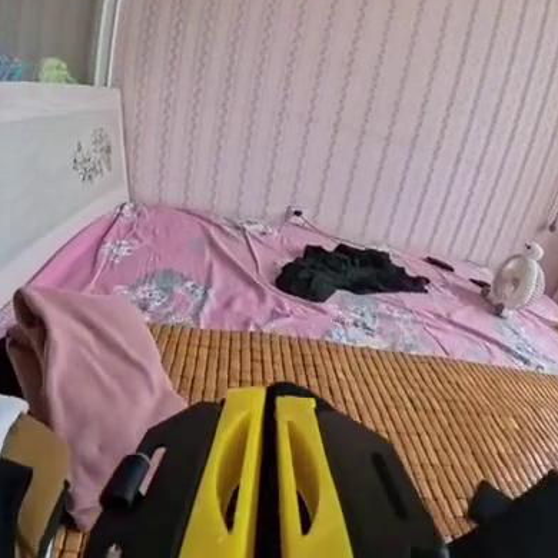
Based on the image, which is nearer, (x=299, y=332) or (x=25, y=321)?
(x=25, y=321)

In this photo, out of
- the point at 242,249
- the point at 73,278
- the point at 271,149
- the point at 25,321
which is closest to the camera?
the point at 25,321

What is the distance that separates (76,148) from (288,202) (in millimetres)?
1079

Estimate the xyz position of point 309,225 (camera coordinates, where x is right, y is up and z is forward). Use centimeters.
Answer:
(15.1, 26.8, 201.7)

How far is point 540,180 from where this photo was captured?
2.07 m

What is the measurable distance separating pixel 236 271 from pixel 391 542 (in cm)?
133.0

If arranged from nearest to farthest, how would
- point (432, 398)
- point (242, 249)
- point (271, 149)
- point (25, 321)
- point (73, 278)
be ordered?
point (25, 321)
point (432, 398)
point (73, 278)
point (242, 249)
point (271, 149)

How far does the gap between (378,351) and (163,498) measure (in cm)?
103.8

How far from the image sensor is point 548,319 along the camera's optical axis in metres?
1.64

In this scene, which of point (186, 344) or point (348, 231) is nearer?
point (186, 344)

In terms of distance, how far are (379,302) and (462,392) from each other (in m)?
0.49

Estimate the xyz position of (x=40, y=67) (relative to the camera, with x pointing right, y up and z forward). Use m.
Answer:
(-0.855, 0.839, 1.285)

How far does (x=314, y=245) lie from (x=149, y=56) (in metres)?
1.19

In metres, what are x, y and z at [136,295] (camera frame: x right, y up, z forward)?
(-0.401, -0.035, 1.105)

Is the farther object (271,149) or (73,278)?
(271,149)

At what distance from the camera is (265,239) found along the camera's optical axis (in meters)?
1.75

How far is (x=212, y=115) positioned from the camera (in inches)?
74.96

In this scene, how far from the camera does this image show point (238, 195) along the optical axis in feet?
6.78

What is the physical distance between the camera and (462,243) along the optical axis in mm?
2212

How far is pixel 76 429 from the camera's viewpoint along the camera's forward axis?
466 millimetres

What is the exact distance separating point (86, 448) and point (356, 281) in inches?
44.85

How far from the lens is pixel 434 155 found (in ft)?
6.64

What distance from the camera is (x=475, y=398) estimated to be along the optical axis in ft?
3.07
